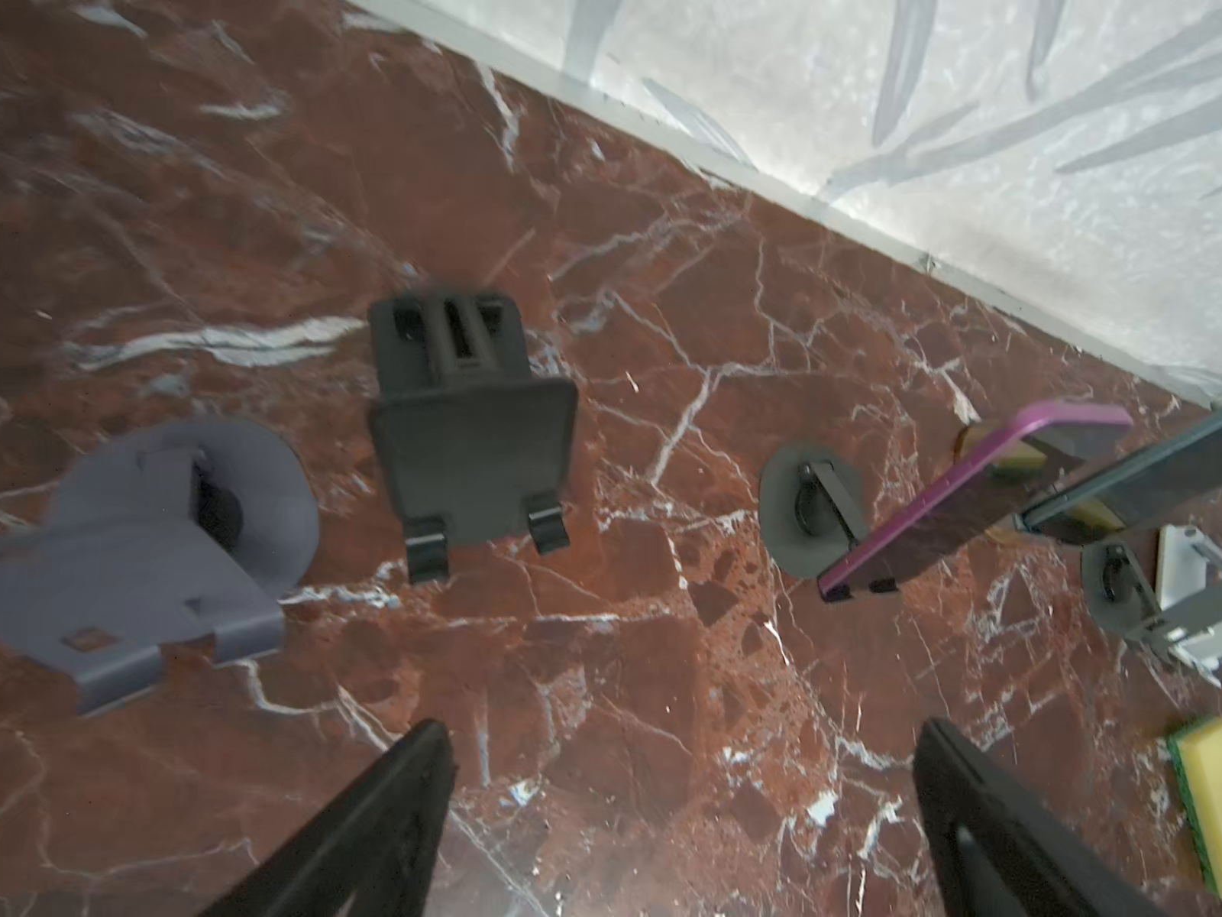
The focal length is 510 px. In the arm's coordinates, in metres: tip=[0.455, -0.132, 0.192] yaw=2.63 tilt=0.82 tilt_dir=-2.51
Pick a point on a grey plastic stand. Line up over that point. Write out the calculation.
Grey plastic stand: pixel (806, 509)
Where the gripper would land: (531, 662)
Error right in the picture ≈ 0.165 m
Error up in the picture ≈ 0.080 m
Picture right, in the arm's axes = (cos(yaw), sin(yaw)) = (cos(2.63), sin(2.63)) = (-0.872, 0.490)
Picture up, in the arm's axes = (-sin(yaw), cos(yaw)) = (-0.490, -0.872)
Move = error right × picture right + error up × picture up = 0.165 × (-0.872, 0.490) + 0.080 × (-0.490, -0.872) = (-0.183, 0.011) m
New position = tip + move = (0.455, -0.132) + (-0.183, 0.011) = (0.272, -0.121) m
Distance to move = √((-0.183)² + 0.011²) = 0.183 m
Lined up to begin with (within 0.02 m)? 0.183 ≥ 0.02, so no
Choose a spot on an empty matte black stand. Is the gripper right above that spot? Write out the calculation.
Empty matte black stand: pixel (470, 429)
Where the gripper would land: (531, 662)
Error right in the picture ≈ -0.039 m
Error up in the picture ≈ 0.081 m
Picture right, in the arm's axes = (cos(yaw), sin(yaw)) = (cos(2.63), sin(2.63)) = (-0.872, 0.490)
Picture up, in the arm's axes = (-sin(yaw), cos(yaw)) = (-0.490, -0.872)
Move = error right × picture right + error up × picture up = -0.039 × (-0.872, 0.490) + 0.081 × (-0.490, -0.872) = (-0.006, -0.090) m
New position = tip + move = (0.455, -0.132) + (-0.006, -0.090) = (0.449, -0.222) m
Distance to move = √((-0.006)² + (-0.090)²) = 0.090 m
Lined up (within 0.02 m)? 0.090 ≥ 0.02, so no
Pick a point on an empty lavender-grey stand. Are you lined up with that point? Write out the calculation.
Empty lavender-grey stand: pixel (169, 547)
Where the gripper would land: (531, 662)
Error right in the picture ≈ -0.116 m
Error up in the picture ≈ 0.041 m
Picture right, in the arm's axes = (cos(yaw), sin(yaw)) = (cos(2.63), sin(2.63)) = (-0.872, 0.490)
Picture up, in the arm's axes = (-sin(yaw), cos(yaw)) = (-0.490, -0.872)
Move = error right × picture right + error up × picture up = -0.116 × (-0.872, 0.490) + 0.041 × (-0.490, -0.872) = (0.081, -0.093) m
New position = tip + move = (0.455, -0.132) + (0.081, -0.093) = (0.536, -0.225) m
Distance to move = √(0.081² + (-0.093)²) = 0.123 m
Lined up (within 0.02 m)? 0.123 ≥ 0.02, so no
